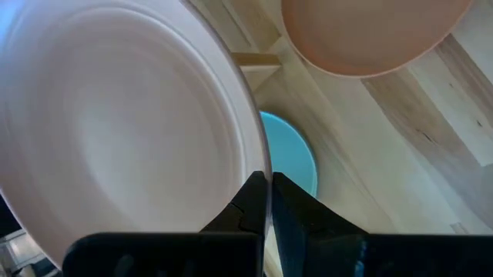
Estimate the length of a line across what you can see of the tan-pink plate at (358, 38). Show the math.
True span ≈ 15.2 cm
Opposite edges: (290, 38), (442, 38)
Apparent span = 442 − 290 = 152 px
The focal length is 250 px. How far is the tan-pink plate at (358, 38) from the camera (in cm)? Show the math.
Distance from the camera = focal length × true span ÷ apparent span = 250 × 15.2 ÷ 152 = 25.0 cm
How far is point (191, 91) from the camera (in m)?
0.13
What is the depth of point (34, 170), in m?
0.17
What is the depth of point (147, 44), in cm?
12.7
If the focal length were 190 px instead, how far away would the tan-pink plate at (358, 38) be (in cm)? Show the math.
Distance from the camera = focal length × true span ÷ apparent span = 190 × 15.2 ÷ 152 = 19.0 cm
